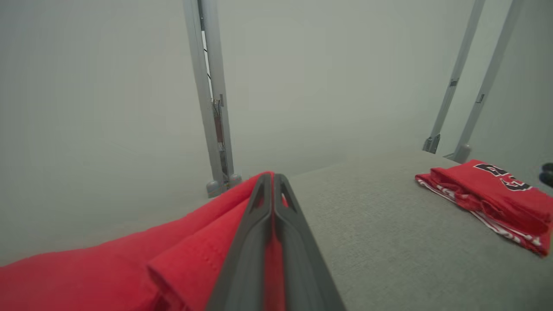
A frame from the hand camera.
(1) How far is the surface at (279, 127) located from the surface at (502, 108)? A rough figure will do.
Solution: Going straight from the surface at (279, 127) to the surface at (502, 108) covers 85cm.
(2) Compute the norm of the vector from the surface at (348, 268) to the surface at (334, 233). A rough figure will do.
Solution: As the crow flies, the surface at (348, 268) to the surface at (334, 233) is 6cm.
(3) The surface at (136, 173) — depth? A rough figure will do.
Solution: Seen from the camera, the surface at (136, 173) lies at a depth of 57cm.
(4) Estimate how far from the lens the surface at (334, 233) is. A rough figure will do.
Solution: The surface at (334, 233) is at a depth of 31cm.
